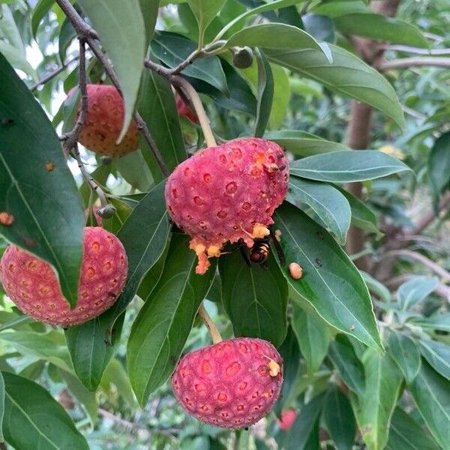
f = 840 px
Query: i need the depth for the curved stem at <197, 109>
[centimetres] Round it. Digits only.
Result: 28
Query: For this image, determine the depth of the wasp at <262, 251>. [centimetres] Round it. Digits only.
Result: 28
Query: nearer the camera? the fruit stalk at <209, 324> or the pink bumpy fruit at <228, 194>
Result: pink bumpy fruit
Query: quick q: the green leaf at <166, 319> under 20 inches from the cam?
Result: Yes
